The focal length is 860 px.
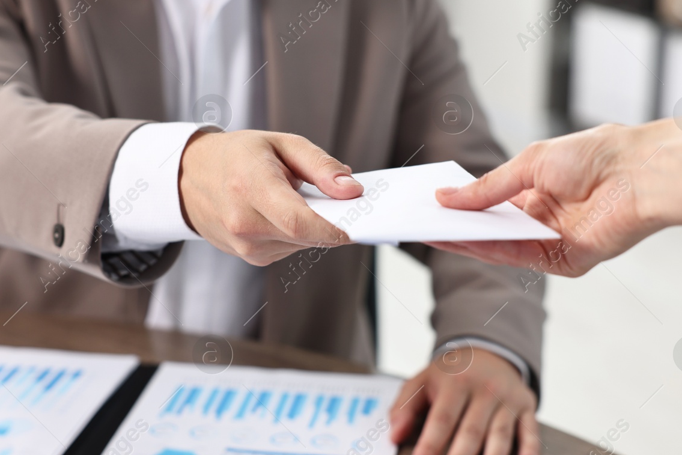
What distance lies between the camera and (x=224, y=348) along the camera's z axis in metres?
1.08

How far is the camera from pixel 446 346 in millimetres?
1006

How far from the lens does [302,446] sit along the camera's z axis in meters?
0.87

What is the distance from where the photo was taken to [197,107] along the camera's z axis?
4.00 feet

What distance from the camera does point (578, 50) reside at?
4226 mm

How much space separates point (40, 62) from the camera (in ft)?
3.71

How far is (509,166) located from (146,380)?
19.2 inches

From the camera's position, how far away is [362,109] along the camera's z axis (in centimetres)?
124

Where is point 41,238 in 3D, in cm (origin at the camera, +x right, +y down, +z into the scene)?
(-32, 1, 91)

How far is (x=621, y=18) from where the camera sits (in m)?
3.99

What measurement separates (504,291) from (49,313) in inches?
24.9

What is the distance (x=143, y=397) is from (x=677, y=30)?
3.38 metres

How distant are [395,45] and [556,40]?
3.26 metres

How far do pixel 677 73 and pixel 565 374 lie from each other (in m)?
1.77

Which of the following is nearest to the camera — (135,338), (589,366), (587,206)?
(587,206)

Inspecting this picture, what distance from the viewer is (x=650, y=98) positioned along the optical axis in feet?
12.6

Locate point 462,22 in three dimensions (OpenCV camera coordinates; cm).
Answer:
(68, -116, 486)

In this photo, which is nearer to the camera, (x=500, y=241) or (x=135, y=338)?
(x=500, y=241)

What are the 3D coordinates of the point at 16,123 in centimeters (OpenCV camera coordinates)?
(-35, -11, 92)

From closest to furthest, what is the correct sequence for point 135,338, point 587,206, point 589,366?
1. point 587,206
2. point 135,338
3. point 589,366

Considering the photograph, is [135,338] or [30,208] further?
[135,338]

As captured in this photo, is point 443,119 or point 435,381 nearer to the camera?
point 435,381

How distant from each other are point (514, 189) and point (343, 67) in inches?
20.8
